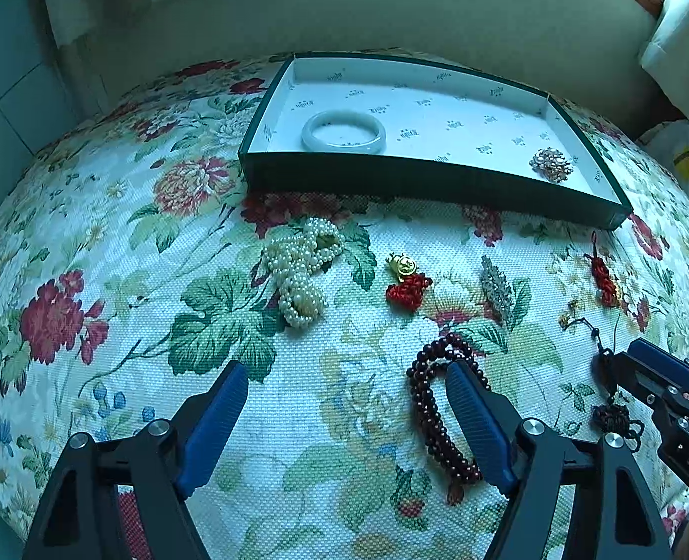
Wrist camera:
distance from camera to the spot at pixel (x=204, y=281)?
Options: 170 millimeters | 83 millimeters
170 millimeters
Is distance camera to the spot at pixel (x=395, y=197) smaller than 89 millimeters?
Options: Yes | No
No
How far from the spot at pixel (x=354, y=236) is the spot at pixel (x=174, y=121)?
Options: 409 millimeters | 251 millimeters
251 millimeters
